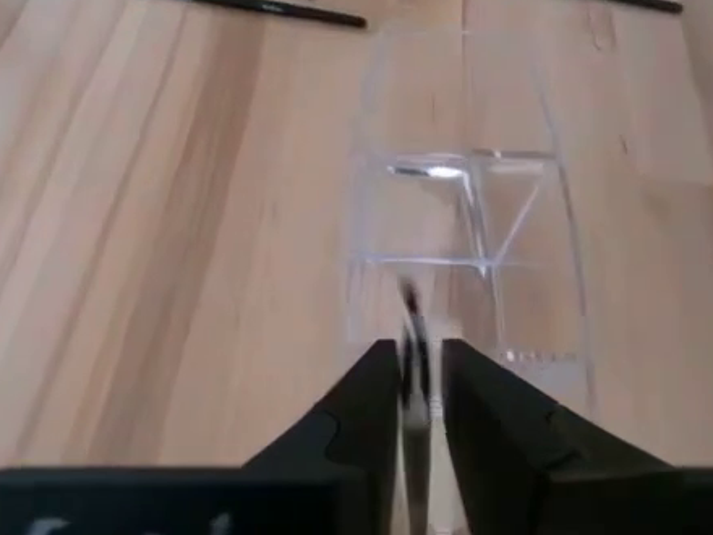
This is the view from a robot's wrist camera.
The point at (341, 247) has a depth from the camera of 24.1 centimetres.
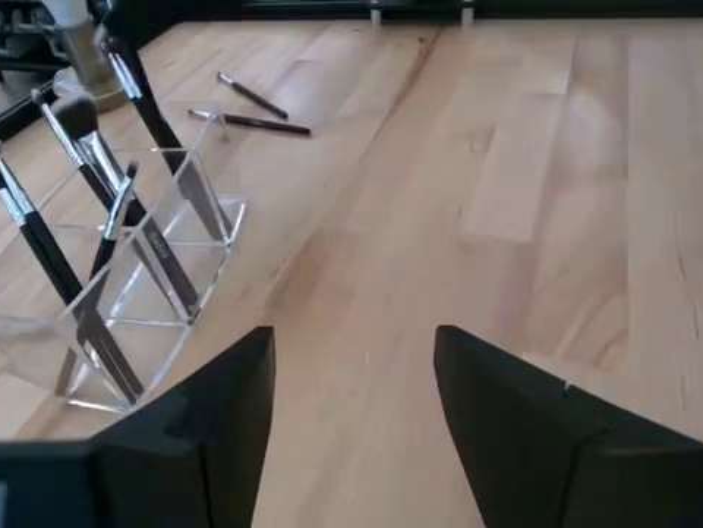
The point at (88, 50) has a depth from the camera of 47.2 centimetres.
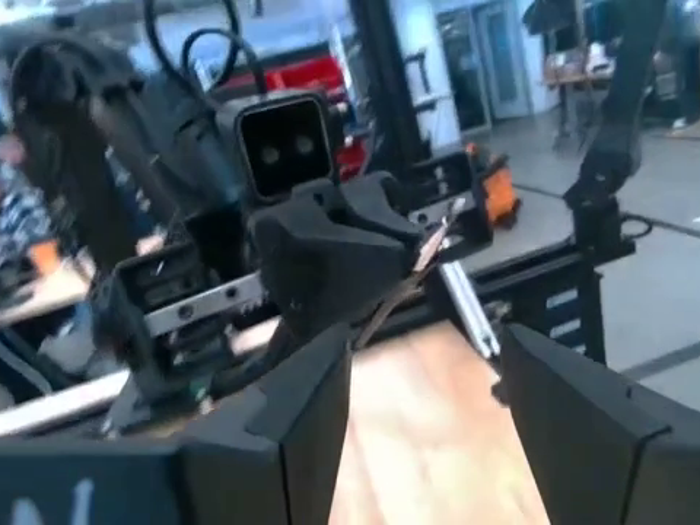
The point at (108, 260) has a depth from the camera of 48.4 centimetres.
